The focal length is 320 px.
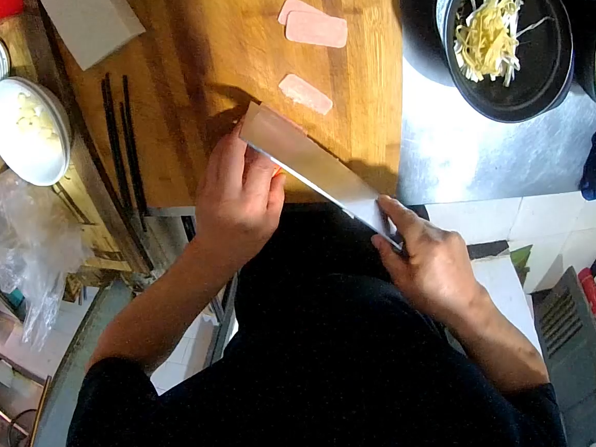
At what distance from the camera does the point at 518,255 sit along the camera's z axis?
61.44 inches

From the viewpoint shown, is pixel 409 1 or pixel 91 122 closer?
pixel 409 1

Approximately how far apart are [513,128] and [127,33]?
0.522m

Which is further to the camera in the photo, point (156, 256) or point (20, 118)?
point (156, 256)

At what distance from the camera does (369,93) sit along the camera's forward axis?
33.4cm

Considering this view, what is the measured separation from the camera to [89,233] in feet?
1.695

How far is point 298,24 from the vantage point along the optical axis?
0.282 meters

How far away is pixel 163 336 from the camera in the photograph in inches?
13.79

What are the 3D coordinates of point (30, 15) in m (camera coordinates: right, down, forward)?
(-0.361, -0.279, 0.243)

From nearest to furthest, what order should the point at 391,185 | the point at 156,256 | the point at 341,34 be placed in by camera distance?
the point at 341,34 → the point at 391,185 → the point at 156,256

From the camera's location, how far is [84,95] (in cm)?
33.9

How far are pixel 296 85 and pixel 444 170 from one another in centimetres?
25.0

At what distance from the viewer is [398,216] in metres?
0.320

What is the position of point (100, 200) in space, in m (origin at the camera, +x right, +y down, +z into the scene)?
(-0.330, -0.032, 0.457)

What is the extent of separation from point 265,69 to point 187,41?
0.322ft

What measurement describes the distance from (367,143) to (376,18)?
6.05 inches

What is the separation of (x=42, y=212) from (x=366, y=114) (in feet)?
1.763

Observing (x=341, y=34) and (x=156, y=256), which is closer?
(x=341, y=34)

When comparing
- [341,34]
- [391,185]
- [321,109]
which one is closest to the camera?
[341,34]

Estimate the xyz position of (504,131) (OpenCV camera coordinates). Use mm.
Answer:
(303, -119, 374)

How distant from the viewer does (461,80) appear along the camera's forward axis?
0.852 ft

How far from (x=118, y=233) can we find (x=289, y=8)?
47.1cm

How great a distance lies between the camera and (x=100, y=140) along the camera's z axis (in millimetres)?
390
